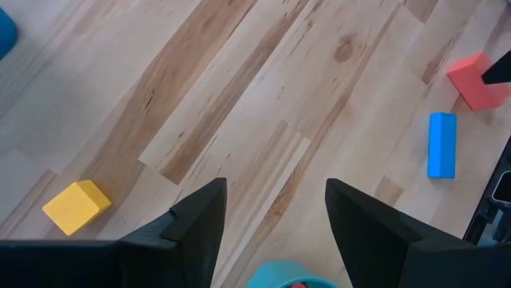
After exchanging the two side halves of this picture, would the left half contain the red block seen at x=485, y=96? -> yes
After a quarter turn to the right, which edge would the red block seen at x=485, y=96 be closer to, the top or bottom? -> bottom
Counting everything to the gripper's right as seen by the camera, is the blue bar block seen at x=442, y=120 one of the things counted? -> yes
